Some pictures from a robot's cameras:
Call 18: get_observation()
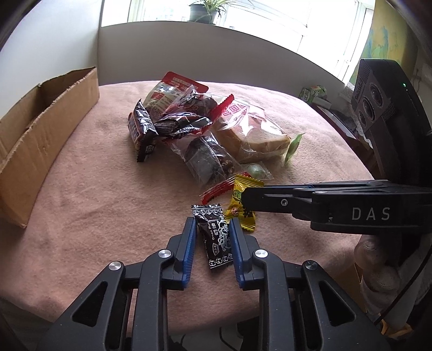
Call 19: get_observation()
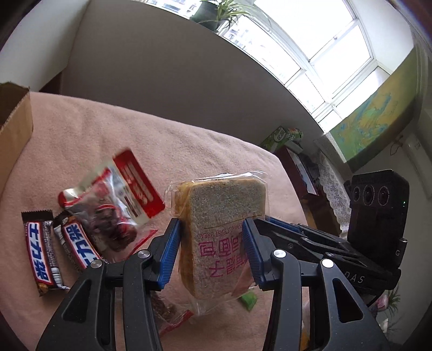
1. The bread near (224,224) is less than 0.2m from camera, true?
Yes
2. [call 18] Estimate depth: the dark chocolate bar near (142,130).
Approx. 0.145m
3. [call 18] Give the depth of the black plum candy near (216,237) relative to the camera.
Approx. 0.111m
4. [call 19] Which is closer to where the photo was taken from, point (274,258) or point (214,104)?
Point (274,258)
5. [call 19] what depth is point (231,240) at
Approx. 0.120m
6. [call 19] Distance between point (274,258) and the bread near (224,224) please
Approx. 0.051m
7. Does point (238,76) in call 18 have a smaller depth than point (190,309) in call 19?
No
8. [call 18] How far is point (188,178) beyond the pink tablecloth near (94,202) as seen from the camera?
Approx. 0.040m
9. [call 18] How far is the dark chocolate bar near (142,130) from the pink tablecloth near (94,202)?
Approx. 0.081m
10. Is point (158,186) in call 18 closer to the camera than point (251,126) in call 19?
Yes
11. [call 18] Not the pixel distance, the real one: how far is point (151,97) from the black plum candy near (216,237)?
Approx. 0.201m
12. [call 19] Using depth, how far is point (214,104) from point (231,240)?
Approx. 0.694m
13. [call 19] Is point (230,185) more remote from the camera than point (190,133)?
No
